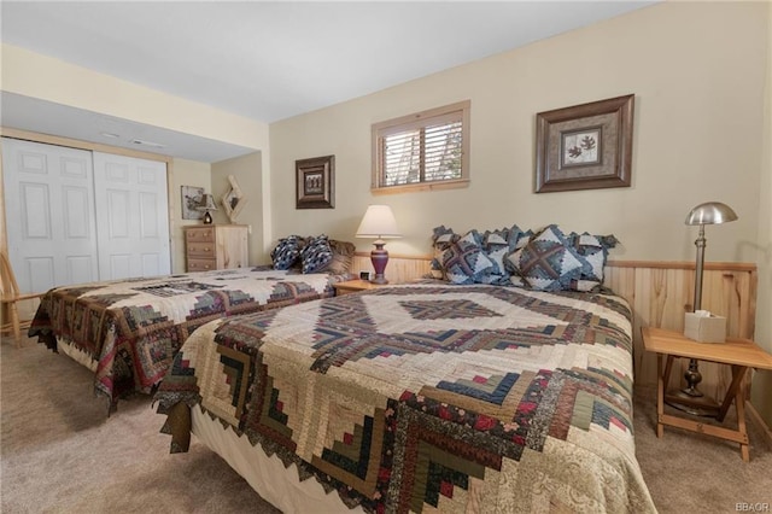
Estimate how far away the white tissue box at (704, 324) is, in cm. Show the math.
Edges: (683, 327), (726, 327)
True size ≈ 20.7 cm
Apparent size = 726 - 683 = 43 px
Focal length ≈ 330 px
Distance from the camera = focal length * true size / apparent size = 330 * 20.7 / 43 = 158.9 cm
